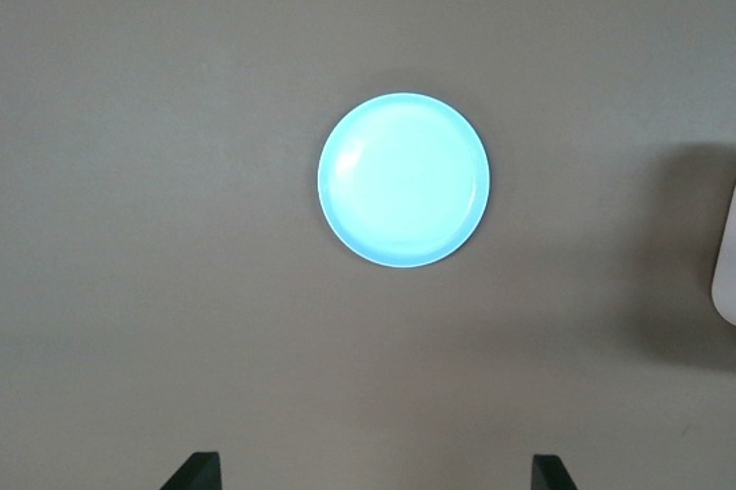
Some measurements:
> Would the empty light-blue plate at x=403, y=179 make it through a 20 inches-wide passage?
yes
